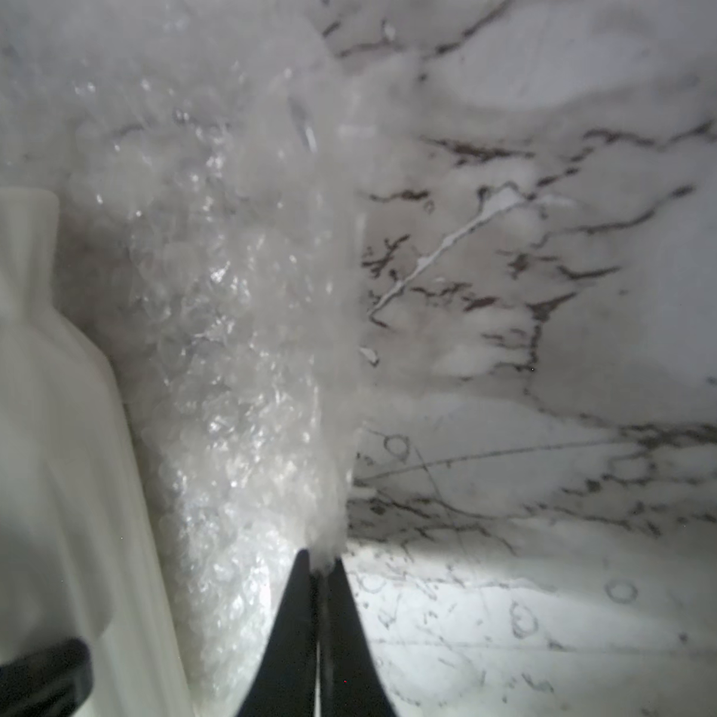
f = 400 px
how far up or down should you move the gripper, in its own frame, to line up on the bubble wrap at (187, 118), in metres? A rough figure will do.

Up: 0.09 metres

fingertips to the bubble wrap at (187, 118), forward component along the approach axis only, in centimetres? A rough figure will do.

3 centimetres

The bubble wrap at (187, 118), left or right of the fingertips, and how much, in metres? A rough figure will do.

Left: 0.03 metres

